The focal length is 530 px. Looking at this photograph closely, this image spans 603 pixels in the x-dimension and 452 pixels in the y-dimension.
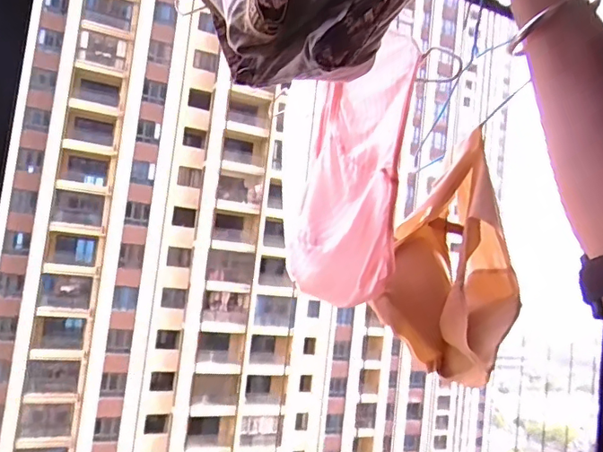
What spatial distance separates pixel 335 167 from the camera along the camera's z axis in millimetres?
577

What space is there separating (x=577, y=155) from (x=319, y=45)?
21.1cm

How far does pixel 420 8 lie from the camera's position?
71.7 centimetres

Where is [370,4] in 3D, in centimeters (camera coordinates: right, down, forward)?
(5.3, -17.1, 40.7)

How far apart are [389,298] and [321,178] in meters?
0.152

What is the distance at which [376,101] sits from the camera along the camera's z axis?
0.577 meters

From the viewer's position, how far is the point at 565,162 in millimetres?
285

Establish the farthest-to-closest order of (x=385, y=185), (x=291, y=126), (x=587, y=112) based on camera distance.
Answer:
(x=291, y=126)
(x=385, y=185)
(x=587, y=112)

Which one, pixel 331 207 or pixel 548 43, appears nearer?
pixel 548 43

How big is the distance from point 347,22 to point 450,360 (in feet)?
1.255

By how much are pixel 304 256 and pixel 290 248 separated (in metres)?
0.027

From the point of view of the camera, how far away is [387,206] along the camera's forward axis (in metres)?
0.523

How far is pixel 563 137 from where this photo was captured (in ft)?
0.936

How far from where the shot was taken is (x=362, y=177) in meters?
0.553

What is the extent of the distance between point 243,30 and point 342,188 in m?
0.198

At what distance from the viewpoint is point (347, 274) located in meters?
0.542

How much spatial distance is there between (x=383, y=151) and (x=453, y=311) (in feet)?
0.644

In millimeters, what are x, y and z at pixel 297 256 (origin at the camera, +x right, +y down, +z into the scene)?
(-4, 34, 574)

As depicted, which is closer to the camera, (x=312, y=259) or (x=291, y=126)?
(x=312, y=259)

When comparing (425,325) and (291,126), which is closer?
(425,325)

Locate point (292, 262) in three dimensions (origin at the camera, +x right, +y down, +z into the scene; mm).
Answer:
(-10, 40, 580)

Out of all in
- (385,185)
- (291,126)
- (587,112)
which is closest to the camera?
(587,112)

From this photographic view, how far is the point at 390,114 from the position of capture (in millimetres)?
540
